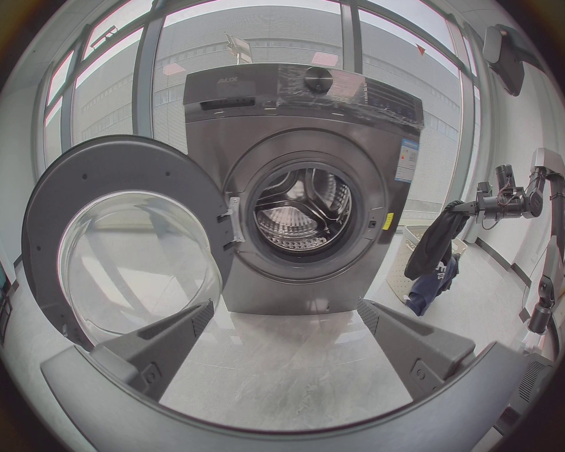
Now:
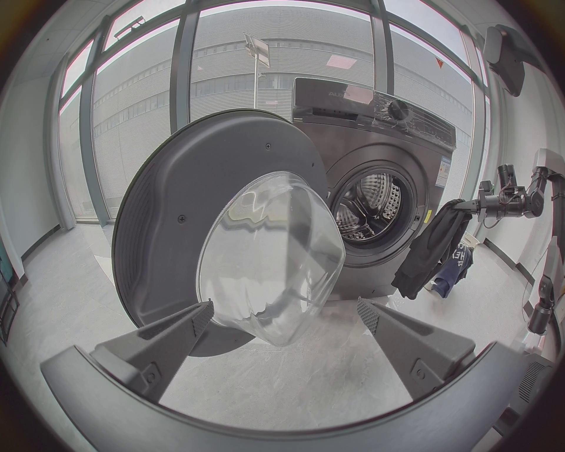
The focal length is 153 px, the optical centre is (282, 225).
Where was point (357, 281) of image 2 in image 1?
[303, 297]
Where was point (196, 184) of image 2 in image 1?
out of view
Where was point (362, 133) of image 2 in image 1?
[265, 119]
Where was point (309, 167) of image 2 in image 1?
[161, 178]
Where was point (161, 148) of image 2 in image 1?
moved
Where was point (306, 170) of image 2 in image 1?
[154, 182]
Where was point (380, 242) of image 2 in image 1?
[325, 253]
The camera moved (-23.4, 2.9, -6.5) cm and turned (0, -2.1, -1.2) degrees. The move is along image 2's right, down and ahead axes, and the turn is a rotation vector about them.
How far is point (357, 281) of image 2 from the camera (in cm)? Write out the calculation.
Match in image 1: (303, 297)
Lens distortion: too large to triangulate
Depth ≈ 60.4 cm
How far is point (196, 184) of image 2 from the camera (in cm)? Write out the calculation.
Match in image 1: out of view, so can't triangulate
Depth ≈ 12.3 cm
